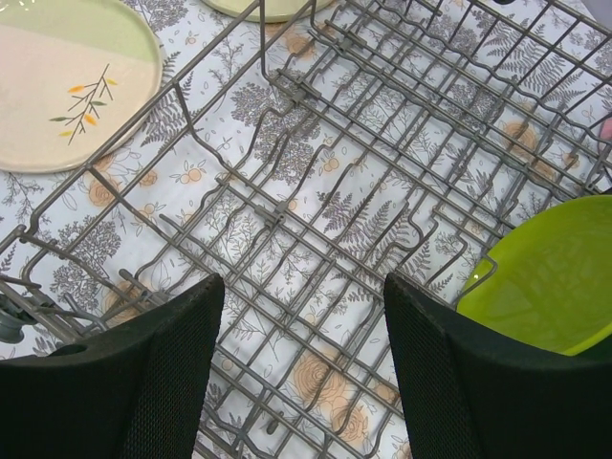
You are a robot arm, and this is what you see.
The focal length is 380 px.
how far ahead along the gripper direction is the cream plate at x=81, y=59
28.6 centimetres from the fingertips.
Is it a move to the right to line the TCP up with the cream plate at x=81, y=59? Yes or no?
no
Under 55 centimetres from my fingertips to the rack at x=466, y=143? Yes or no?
yes
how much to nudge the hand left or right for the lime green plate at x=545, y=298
18.3 centimetres to the right, roughly.
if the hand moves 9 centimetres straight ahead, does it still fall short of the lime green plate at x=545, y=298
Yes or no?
no
